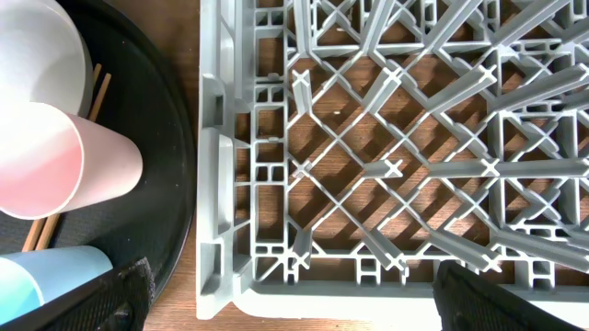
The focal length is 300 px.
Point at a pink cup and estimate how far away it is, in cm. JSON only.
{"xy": [72, 164], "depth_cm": 25.8}
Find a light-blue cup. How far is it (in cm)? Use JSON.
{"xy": [41, 274], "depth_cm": 20.5}
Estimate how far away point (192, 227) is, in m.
0.28
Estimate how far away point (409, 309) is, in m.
0.23
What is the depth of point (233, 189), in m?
0.21
